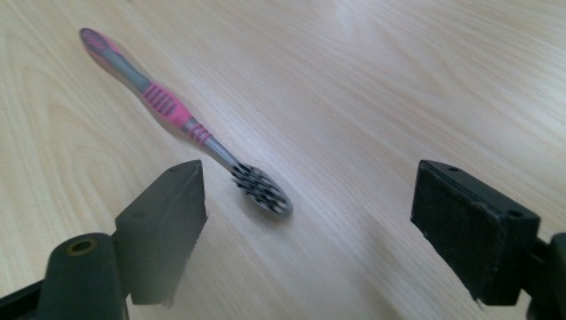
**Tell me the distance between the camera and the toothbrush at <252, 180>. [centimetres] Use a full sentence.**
From the lens, the toothbrush at <252, 180> is about 13 cm away.

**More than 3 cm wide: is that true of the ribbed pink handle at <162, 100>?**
no

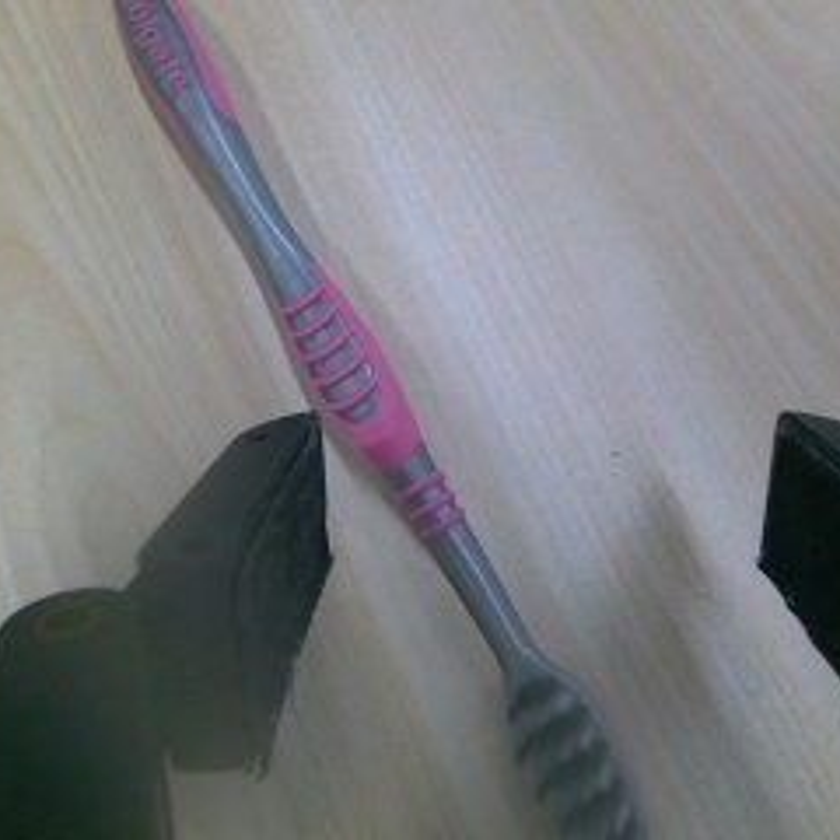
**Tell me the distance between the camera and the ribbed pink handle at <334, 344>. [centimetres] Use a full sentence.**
From the lens, the ribbed pink handle at <334, 344> is about 13 cm away.

